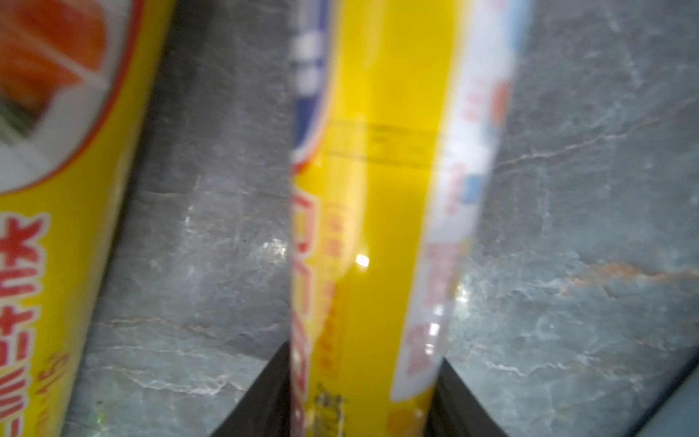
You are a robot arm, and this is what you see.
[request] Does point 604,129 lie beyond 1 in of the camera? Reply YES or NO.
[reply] YES
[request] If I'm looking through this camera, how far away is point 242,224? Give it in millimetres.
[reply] about 81 mm
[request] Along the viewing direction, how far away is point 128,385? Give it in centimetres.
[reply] about 10.5 cm
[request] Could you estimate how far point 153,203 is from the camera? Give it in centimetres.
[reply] about 7.9 cm
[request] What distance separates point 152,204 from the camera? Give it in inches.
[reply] about 3.1 in
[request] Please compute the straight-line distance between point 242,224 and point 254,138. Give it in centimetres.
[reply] about 2.7 cm
